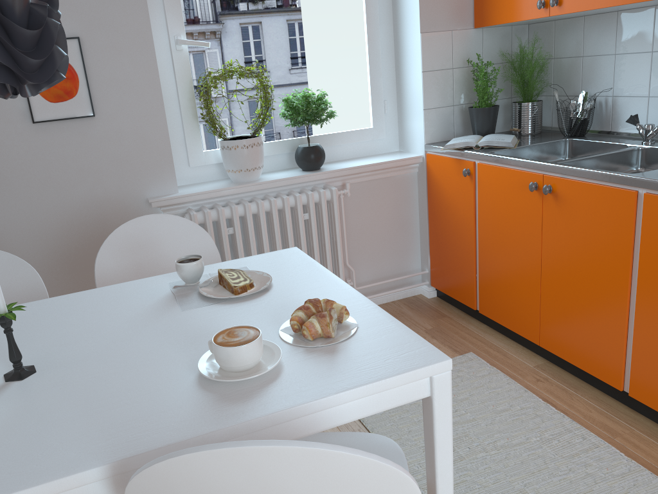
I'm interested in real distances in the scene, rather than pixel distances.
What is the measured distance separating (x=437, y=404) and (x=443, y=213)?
199 cm

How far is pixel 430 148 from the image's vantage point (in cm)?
294

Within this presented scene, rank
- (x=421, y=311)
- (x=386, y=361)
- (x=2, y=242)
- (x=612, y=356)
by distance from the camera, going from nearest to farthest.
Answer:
1. (x=386, y=361)
2. (x=612, y=356)
3. (x=2, y=242)
4. (x=421, y=311)

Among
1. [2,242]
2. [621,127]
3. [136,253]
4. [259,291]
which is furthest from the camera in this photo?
[621,127]

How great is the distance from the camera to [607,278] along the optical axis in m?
2.03

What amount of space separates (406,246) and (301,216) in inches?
29.0

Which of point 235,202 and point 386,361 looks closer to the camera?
point 386,361

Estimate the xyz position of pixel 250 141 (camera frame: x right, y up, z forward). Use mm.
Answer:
(-288, 464, 2661)

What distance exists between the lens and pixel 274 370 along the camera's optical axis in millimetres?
1059

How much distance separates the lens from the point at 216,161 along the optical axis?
9.33ft

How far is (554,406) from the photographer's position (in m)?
2.14

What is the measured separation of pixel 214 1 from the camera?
8.77 ft

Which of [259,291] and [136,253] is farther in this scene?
[136,253]

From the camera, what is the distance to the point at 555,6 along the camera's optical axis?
2.41m

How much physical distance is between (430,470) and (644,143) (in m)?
1.92

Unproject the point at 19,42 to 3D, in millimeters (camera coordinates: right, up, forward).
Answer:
(-427, 289, 831)

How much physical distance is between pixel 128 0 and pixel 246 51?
60cm

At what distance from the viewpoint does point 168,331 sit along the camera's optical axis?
127 cm

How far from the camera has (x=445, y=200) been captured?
2.90m

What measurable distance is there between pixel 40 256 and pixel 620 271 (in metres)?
2.32

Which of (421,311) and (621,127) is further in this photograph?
(421,311)

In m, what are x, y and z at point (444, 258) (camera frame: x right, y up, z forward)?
(0.70, -0.10, 3.02)

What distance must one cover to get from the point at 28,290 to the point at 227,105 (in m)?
1.38
